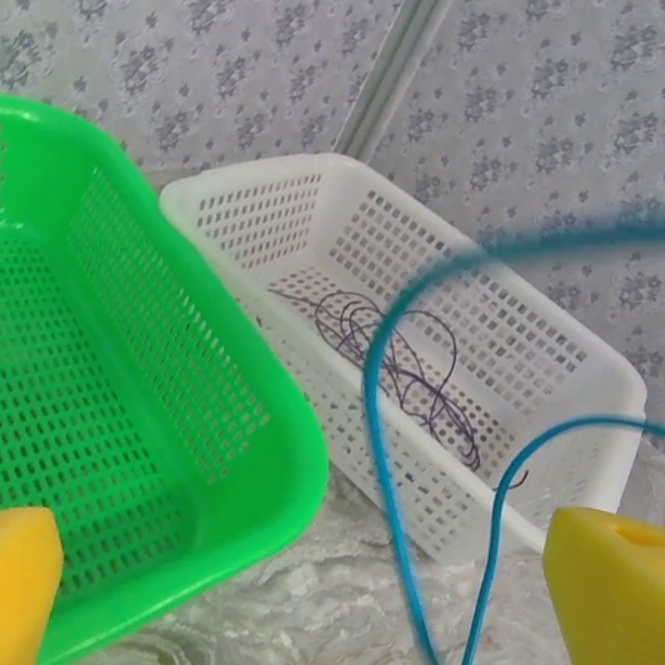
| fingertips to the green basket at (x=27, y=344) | 13.5 inches. |
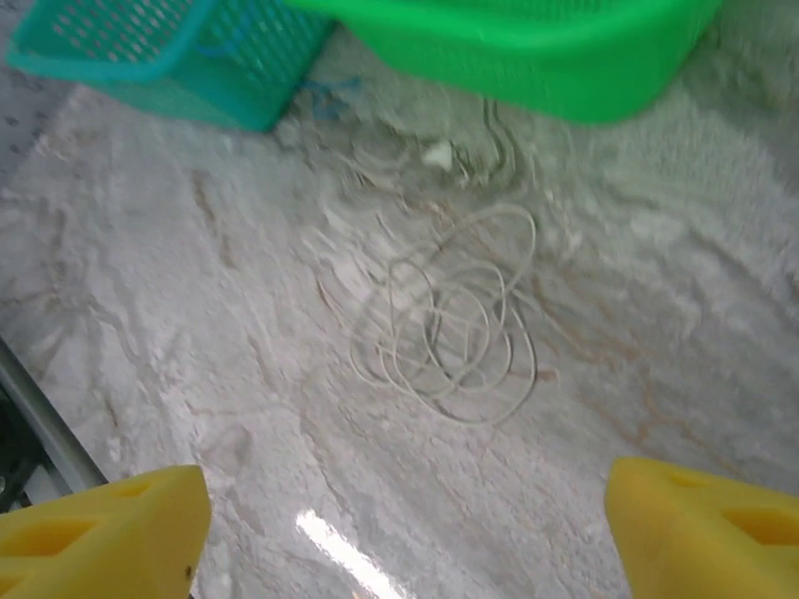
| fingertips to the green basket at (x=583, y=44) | 6.3 inches. |
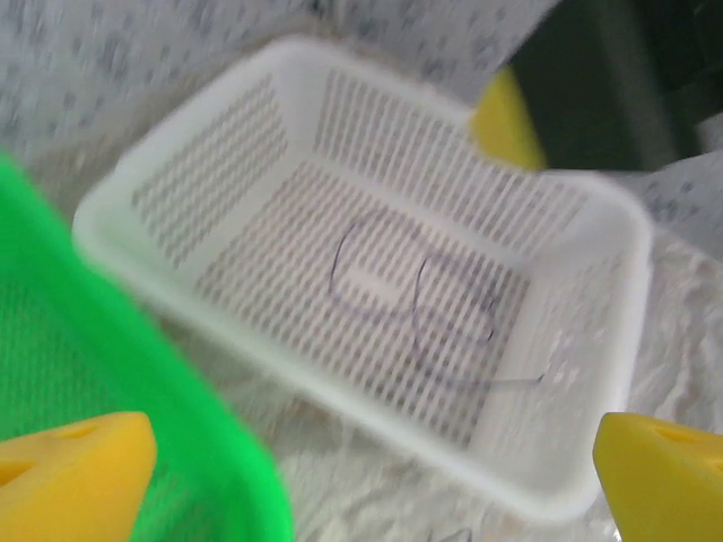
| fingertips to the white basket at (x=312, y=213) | 13.4 inches. |
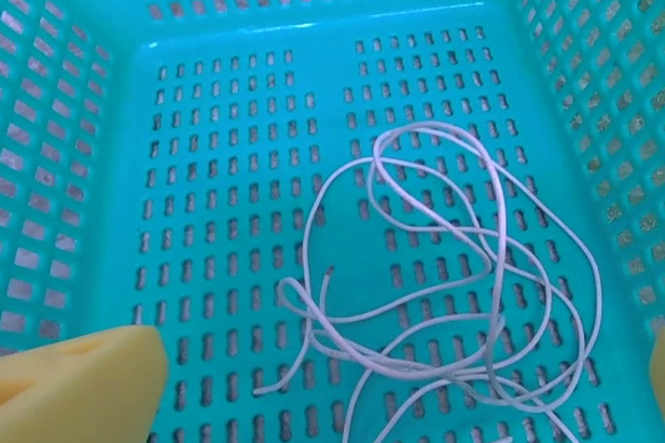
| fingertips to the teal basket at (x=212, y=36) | 8.3 inches. |
